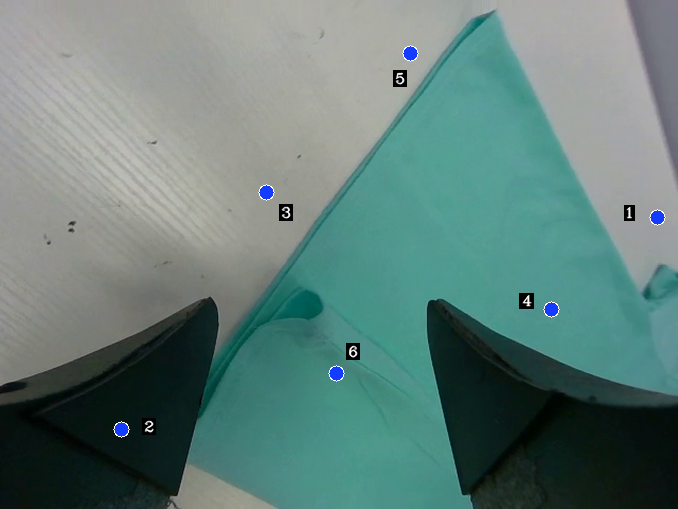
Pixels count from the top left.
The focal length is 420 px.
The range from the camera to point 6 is 0.26 m.
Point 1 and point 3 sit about 0.46 m from each other.
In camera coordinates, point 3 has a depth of 0.22 m.
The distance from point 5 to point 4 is 0.25 m.
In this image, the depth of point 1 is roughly 0.46 m.
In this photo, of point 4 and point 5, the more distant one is point 4.
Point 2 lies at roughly 0.08 m from the camera.
